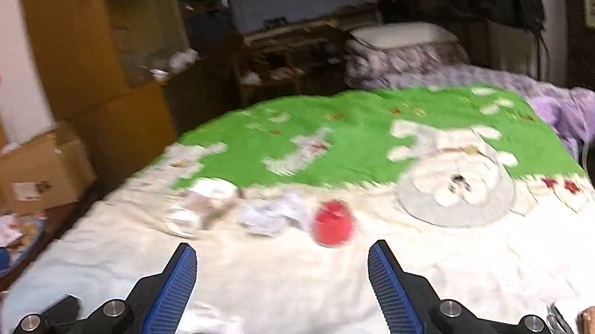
<question>Grasp planning: width of the red cup at (333, 231) in meters? Leave out the unit.</question>
<answer>0.047</answer>
<question>I'd like the distance from the camera to the red cup at (333, 231). Answer in meters. Leave out the unit.</question>
<answer>0.330</answer>
